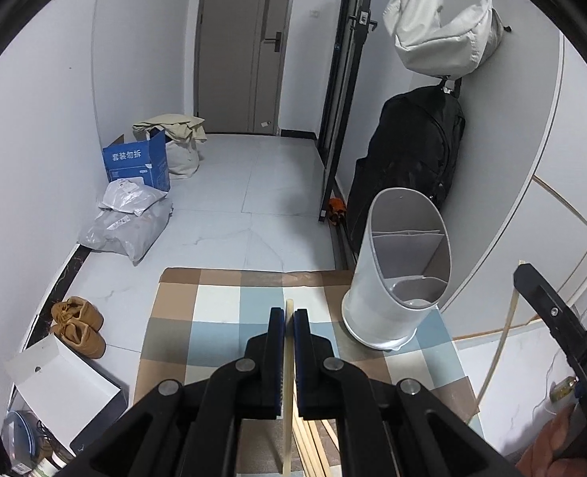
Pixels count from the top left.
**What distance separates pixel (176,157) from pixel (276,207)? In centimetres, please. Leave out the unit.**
69

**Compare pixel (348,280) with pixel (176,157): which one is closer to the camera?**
pixel (348,280)

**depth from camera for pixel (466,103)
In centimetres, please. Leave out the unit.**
38

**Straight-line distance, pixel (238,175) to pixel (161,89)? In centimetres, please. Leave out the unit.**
96

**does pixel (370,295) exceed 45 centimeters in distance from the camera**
No

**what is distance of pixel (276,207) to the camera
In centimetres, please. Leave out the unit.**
126

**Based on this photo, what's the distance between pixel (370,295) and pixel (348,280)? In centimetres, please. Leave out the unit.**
13

